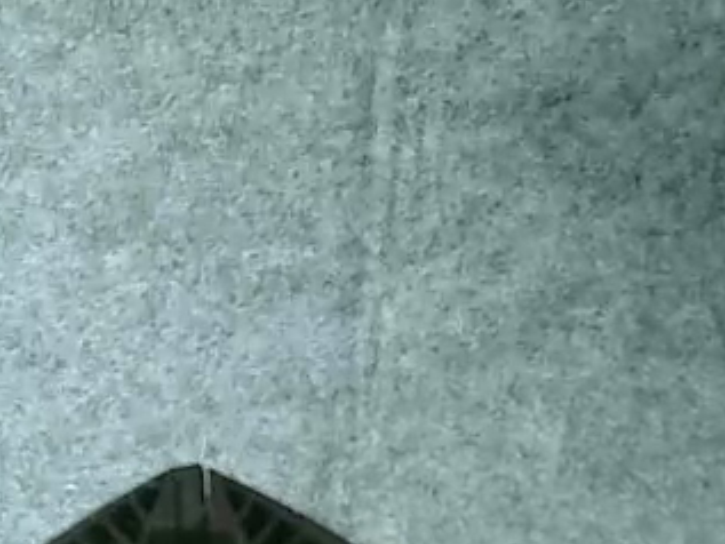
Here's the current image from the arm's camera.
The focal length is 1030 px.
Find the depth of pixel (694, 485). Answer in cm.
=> Around 23.7 cm.
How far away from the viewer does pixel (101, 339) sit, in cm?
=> Close to 25.4 cm.
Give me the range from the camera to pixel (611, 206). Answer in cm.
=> About 23.8 cm from the camera.
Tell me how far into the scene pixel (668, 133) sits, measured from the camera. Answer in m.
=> The depth is 0.236 m.
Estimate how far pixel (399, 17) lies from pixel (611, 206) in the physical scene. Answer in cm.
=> Straight line: 6.5 cm.
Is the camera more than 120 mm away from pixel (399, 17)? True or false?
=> True
